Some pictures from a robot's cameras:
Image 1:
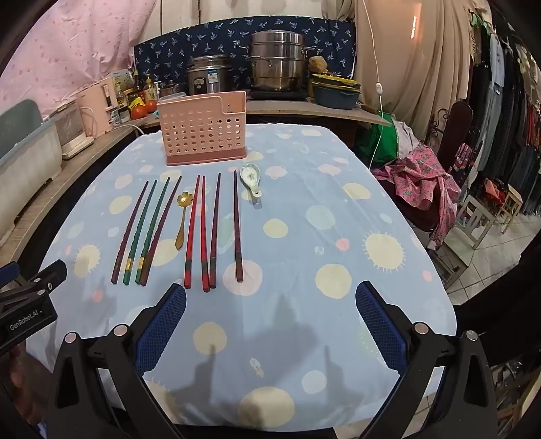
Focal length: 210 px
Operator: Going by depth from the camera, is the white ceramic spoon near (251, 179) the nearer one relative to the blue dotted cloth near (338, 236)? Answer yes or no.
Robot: no
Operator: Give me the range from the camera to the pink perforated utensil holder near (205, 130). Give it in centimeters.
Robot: Roughly 38.2 cm from the viewpoint.
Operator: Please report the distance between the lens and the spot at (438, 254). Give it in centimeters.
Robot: The depth is 103.7 cm.
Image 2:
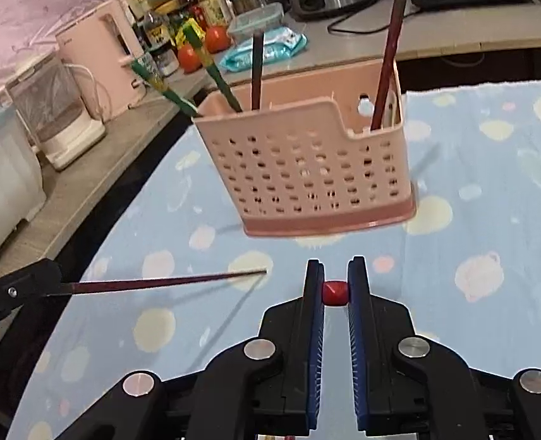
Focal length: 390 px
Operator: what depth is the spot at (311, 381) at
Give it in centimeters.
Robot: 7.4 cm, roughly.
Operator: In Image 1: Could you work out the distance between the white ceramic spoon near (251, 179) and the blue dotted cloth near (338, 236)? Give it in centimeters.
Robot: About 18.9 cm, straight-line.
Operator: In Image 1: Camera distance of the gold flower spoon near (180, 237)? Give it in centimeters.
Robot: Estimated at 27.1 cm.
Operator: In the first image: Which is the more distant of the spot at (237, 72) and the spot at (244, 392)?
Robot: The spot at (237, 72) is deeper.
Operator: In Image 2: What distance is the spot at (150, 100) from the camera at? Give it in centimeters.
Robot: About 79.2 cm.
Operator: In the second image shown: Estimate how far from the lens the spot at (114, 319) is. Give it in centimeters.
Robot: The camera is 41.3 cm from the spot at (114, 319).
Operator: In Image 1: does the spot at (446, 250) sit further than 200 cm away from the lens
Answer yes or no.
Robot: no
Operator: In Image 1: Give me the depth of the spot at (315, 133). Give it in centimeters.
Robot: Depth: 58.9 cm.
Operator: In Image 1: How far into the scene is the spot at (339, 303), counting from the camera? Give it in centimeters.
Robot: 21.0 cm or so.
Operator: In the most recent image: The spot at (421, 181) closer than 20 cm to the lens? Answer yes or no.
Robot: no
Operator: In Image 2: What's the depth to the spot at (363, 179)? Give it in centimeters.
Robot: That's 34.7 cm.
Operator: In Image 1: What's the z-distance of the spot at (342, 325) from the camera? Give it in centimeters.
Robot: Roughly 19.1 cm from the viewpoint.
